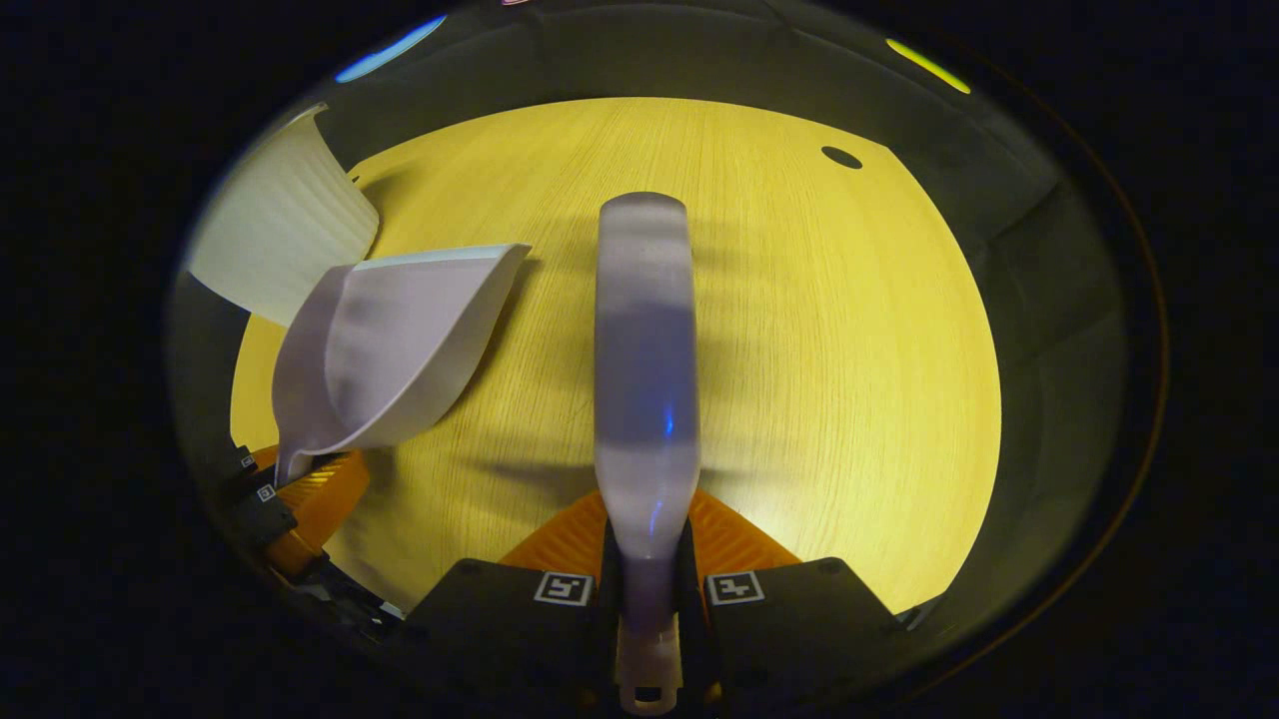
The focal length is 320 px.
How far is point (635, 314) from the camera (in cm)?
10.0
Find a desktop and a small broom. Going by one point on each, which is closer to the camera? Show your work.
Desktop: at (849, 350), depth ≈ 16.6 cm
Small broom: at (645, 369), depth ≈ 9.7 cm
Comparison: 9.7 < 16.6
Answer: small broom
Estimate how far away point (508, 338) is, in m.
0.176
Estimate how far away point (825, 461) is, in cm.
15.1
